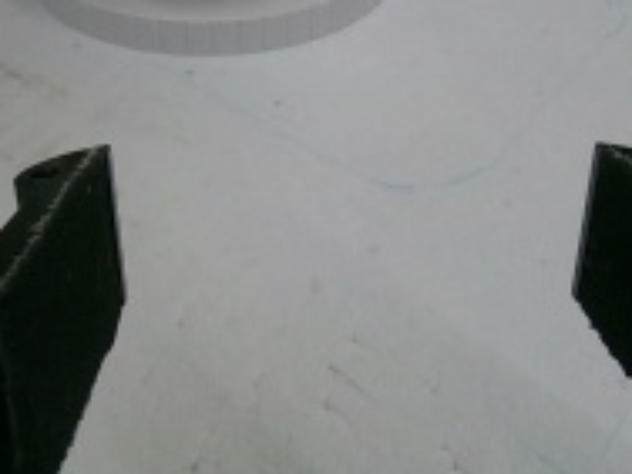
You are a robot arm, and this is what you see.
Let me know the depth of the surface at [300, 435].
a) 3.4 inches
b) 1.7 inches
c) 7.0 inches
c) 7.0 inches
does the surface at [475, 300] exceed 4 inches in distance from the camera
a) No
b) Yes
b) Yes
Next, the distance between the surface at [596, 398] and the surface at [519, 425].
0.9 inches
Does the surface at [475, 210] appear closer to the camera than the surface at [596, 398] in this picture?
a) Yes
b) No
b) No
